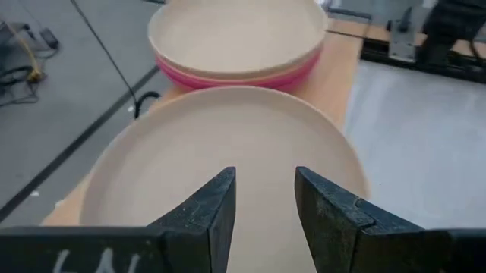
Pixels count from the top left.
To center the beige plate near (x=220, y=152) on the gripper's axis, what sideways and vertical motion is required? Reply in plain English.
The alignment correction needed for the beige plate near (x=220, y=152) in the tool frame is 3.3 cm to the left and 3.2 cm down.
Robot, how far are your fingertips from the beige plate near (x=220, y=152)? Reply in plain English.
The separation between the fingertips and the beige plate near (x=220, y=152) measures 11.9 cm.
